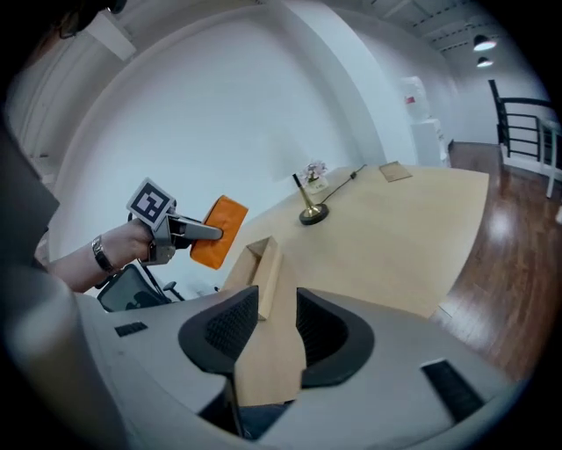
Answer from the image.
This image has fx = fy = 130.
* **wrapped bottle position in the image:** no wrapped bottle visible
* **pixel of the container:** (x=264, y=260)
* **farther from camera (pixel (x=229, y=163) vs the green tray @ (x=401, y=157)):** not in the image
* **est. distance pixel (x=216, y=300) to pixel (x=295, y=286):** 27.6cm
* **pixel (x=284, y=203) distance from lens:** 91.1cm
